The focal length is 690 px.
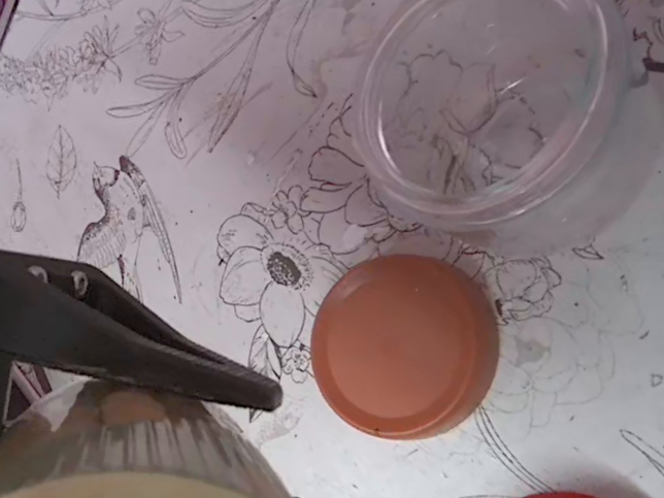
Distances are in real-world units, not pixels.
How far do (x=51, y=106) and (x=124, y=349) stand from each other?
16.14 inches

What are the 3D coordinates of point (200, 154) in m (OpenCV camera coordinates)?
(-0.083, -0.055, 0.440)

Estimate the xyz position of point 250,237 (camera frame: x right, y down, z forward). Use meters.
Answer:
(-0.050, -0.006, 0.416)

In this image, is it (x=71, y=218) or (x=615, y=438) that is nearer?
(x=615, y=438)

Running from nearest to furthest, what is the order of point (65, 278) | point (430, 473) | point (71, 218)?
point (65, 278) < point (430, 473) < point (71, 218)

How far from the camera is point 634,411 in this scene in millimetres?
321

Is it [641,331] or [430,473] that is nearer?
[641,331]

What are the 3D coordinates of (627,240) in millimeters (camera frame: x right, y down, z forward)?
(111, 1, 333)

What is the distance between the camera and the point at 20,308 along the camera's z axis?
15.2cm

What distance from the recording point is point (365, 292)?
1.176 feet

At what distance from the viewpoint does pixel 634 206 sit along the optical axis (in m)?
0.333

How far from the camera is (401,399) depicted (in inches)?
13.51

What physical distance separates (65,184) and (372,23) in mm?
238

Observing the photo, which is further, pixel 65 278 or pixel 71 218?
pixel 71 218

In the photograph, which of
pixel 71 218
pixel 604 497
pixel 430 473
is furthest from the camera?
pixel 71 218

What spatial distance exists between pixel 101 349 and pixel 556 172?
15.6 centimetres

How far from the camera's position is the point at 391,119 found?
0.275 meters

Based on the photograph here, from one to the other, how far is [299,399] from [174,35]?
0.764 feet

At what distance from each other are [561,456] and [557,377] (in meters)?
0.031

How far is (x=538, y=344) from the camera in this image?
0.340 metres

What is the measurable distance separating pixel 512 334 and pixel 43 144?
356mm

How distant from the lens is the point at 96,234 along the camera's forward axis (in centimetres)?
47.4

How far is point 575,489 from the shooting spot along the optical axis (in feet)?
1.065
